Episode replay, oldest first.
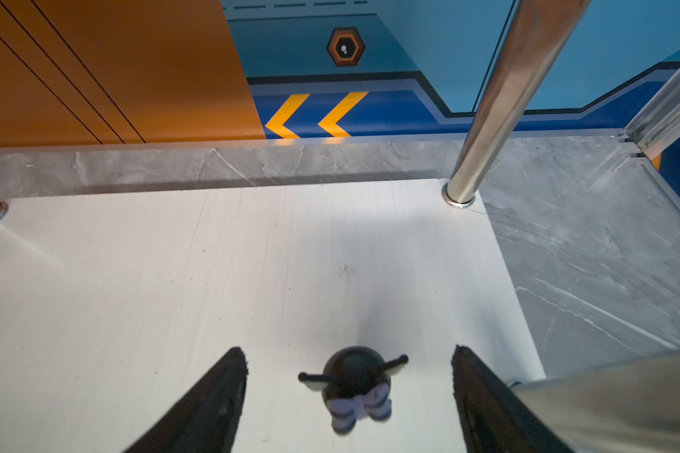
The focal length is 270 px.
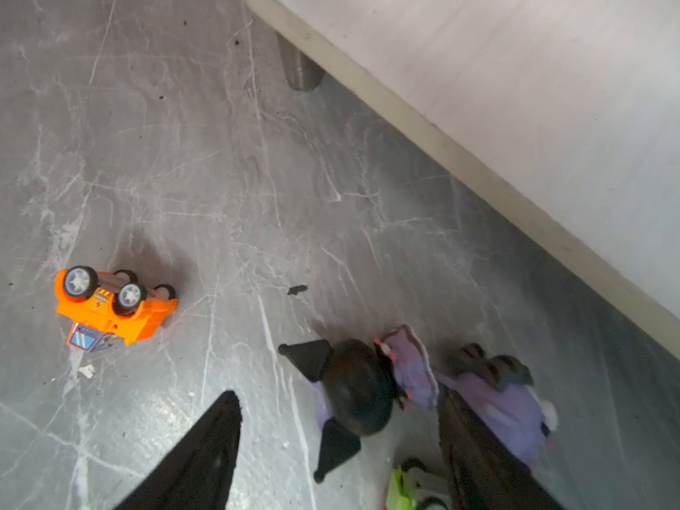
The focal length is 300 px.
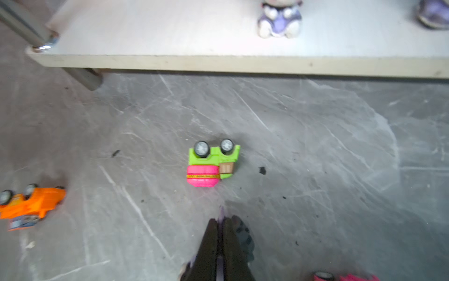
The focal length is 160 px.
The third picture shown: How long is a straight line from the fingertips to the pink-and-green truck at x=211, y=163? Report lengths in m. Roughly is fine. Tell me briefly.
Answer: Estimated at 0.05 m.
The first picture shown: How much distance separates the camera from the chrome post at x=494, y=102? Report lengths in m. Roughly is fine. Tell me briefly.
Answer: 0.18 m from the camera.
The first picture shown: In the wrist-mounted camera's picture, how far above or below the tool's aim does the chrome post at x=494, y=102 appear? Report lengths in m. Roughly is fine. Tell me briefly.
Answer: I'd say 0.07 m up.
